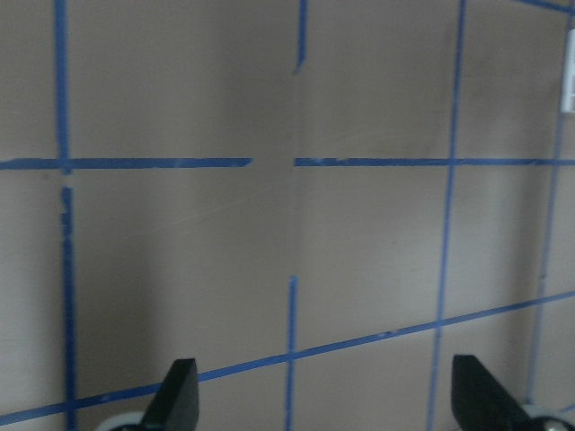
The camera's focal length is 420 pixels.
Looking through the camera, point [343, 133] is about 54.6 cm away.
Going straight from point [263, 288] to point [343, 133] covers 22.6 cm.
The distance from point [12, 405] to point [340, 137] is 45.9 cm.
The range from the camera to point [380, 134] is 57.5 cm.
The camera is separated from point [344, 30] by 52.6 cm.
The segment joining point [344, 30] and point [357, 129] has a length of 12.6 cm.
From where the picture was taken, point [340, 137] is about 54.4 cm away.
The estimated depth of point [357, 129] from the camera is 55.6 cm.
